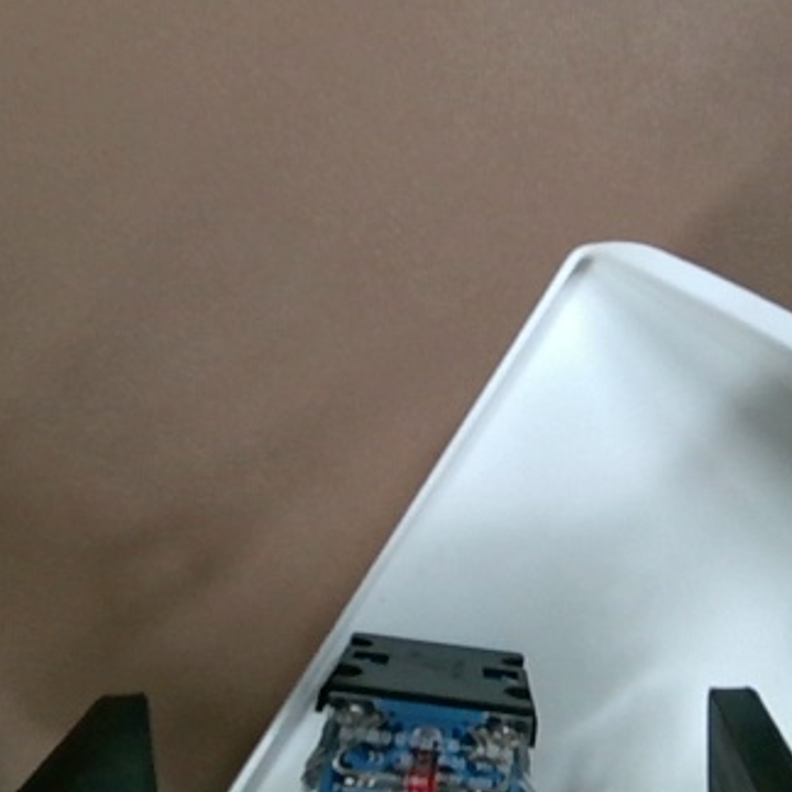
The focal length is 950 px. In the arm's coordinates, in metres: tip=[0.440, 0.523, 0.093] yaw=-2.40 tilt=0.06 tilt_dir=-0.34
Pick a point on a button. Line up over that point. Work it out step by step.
Button: at (414, 785)
Going straight down, the gripper lands at: (458, 570)
Gap right in the picture: about -0.003 m
Gap up in the picture: about -0.020 m
Picture right, in the arm's axes = (cos(yaw), sin(yaw)) = (cos(-2.40), sin(-2.40)) = (-0.737, -0.675)
Picture up, in the arm's axes = (-sin(yaw), cos(yaw)) = (0.675, -0.737)
Move = gap right * picture right + gap up * picture up = -0.003 * (-0.737, -0.675) + (-0.020) * (0.675, -0.737) = (-0.011, 0.017) m
Target = tip + move = (0.440, 0.523) + (-0.011, 0.017) = (0.429, 0.540) m
Distance to move = sqrt((-0.011)^2 + 0.017^2) = 0.02025 m
Already lined up (within 0.02 m)? 0.02025 >= 0.02, so no
